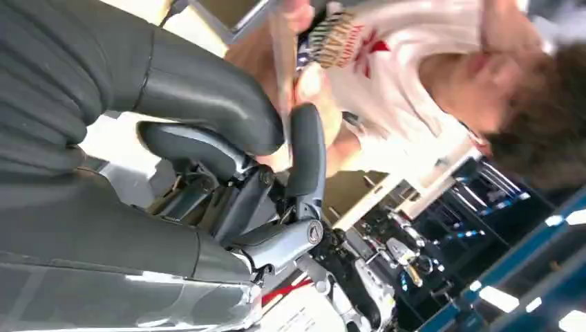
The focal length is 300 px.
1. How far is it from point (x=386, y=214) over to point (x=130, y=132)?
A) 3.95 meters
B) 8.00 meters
A
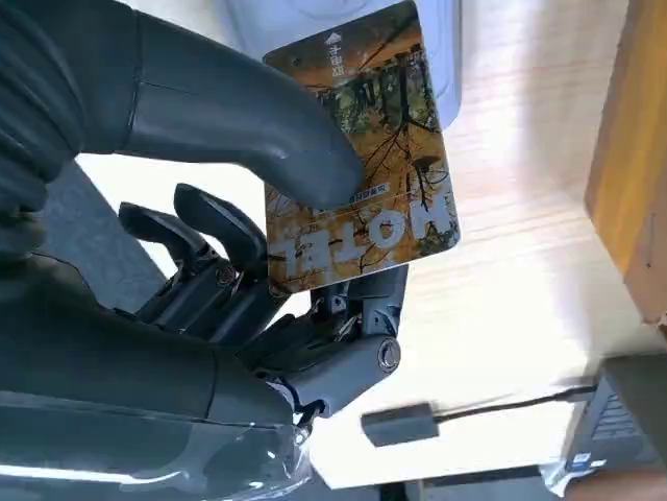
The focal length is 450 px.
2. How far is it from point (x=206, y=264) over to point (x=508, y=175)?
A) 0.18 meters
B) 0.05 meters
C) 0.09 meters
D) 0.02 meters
A
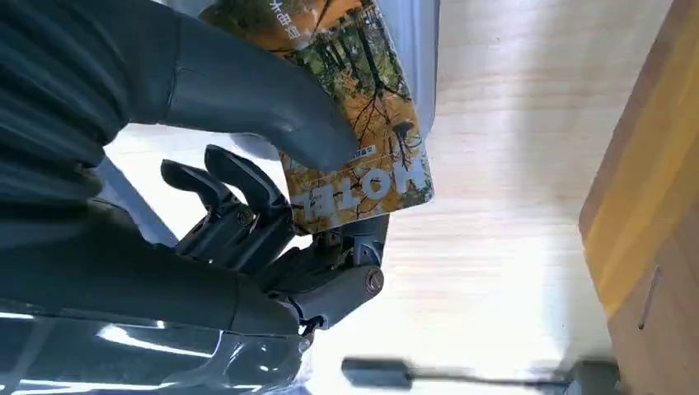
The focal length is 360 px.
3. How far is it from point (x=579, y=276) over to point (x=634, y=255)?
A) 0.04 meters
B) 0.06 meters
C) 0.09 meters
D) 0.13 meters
C
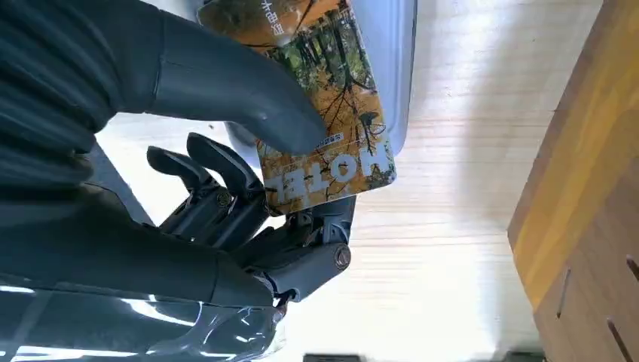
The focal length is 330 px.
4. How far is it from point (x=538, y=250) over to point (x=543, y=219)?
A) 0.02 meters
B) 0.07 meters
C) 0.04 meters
A
